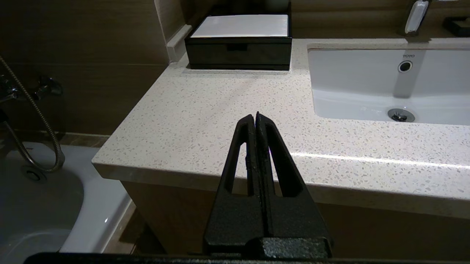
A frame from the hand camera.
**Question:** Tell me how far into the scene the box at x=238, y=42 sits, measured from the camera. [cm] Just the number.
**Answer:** 48.2

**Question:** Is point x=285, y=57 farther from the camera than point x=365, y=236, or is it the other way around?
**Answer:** point x=285, y=57

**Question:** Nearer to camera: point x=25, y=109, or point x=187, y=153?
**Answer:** point x=187, y=153

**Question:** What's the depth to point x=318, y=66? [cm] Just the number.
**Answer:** 61.4

